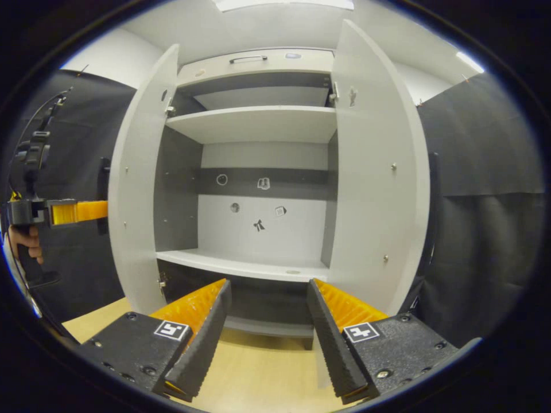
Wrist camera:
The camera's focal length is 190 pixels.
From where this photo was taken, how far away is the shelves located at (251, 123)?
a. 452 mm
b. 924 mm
a

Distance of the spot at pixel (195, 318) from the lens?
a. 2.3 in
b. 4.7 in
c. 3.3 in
c

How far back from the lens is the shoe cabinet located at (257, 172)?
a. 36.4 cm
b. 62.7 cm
b

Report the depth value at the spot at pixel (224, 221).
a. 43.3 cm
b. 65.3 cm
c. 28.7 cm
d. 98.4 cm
b

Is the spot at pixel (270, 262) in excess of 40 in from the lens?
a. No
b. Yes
a

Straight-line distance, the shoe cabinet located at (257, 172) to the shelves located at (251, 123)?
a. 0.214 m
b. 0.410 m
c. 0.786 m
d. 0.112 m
a

